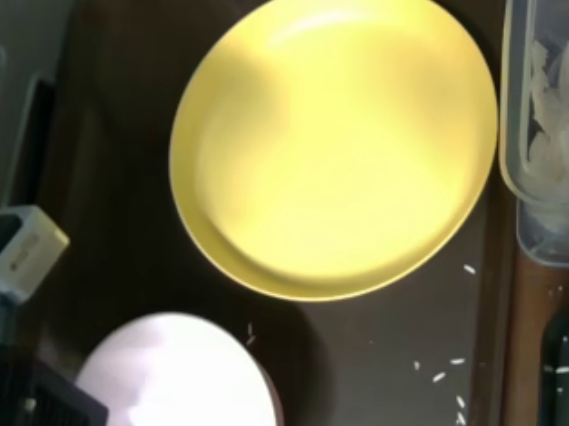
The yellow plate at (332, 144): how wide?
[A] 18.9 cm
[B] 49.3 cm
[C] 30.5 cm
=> A
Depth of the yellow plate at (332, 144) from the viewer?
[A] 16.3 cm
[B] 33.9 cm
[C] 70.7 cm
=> B
